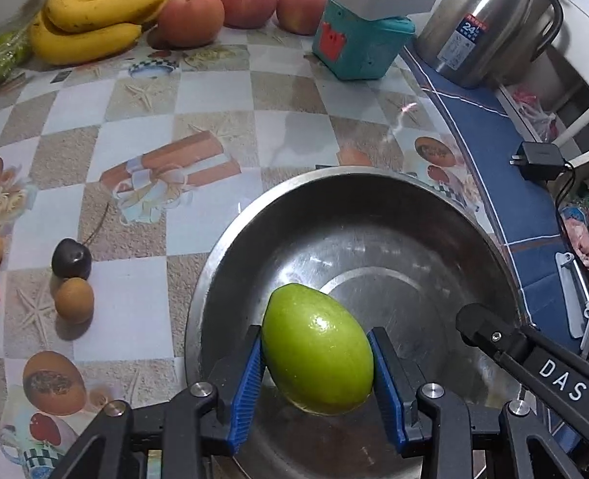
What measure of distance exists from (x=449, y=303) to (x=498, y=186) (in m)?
0.181

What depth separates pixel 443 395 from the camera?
0.066 meters

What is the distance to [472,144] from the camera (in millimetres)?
305

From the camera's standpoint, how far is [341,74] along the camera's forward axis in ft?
0.919

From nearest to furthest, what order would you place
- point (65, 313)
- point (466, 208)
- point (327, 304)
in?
1. point (327, 304)
2. point (65, 313)
3. point (466, 208)

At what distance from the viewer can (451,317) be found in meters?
0.200

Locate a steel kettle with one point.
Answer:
(487, 19)

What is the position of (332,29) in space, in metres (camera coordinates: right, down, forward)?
(0.035, -0.219, 0.253)

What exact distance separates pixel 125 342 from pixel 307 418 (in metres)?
0.115

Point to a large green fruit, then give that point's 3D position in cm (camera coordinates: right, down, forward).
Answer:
(317, 347), at (0.7, 3.4, 9.0)

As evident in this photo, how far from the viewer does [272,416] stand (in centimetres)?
14.8

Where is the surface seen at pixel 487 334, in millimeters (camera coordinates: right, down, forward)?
(99, 49, 125)

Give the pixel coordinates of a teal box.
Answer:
(359,43)

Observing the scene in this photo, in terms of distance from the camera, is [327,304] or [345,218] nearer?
[327,304]

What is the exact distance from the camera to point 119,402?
0.065 meters

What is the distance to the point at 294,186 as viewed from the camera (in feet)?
0.570

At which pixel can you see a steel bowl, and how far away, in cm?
(230, 252), 15.1 cm

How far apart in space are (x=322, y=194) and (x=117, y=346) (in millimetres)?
157

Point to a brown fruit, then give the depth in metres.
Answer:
[74, 299], 0.129 metres

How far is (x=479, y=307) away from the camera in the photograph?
147 mm

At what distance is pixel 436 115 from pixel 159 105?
0.974 feet

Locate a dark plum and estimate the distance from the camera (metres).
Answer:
[71,259], 0.140 metres

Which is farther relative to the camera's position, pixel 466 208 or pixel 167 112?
pixel 466 208
